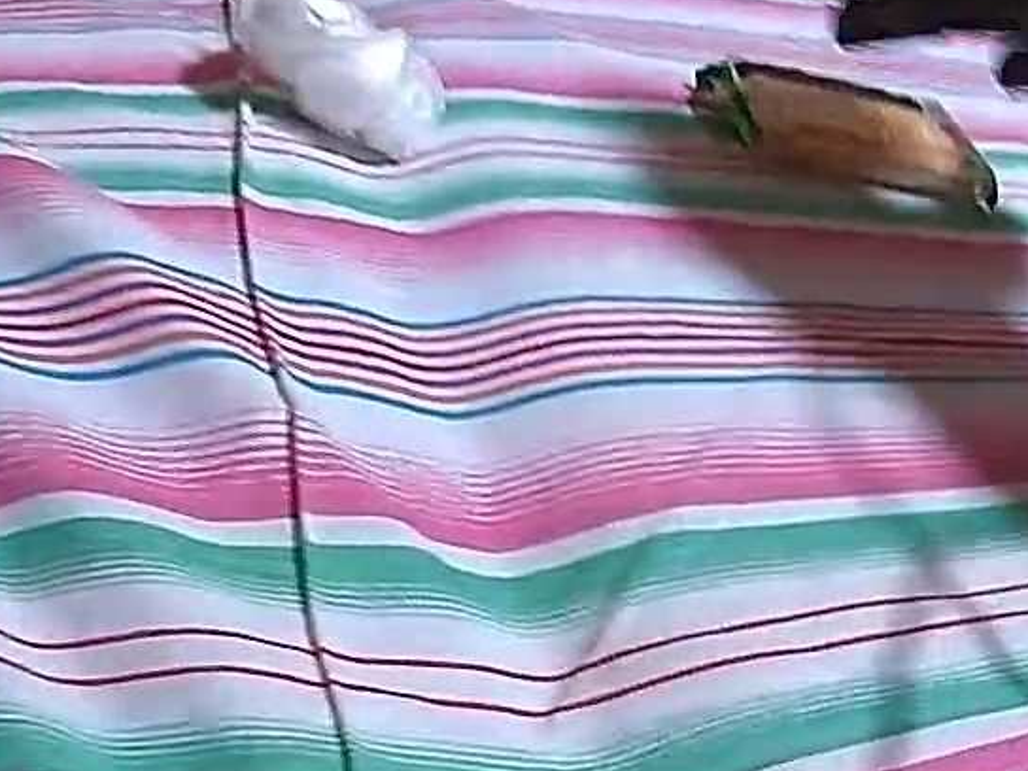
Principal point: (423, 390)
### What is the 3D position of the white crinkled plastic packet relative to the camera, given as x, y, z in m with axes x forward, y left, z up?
(0.322, 0.023, 0.112)

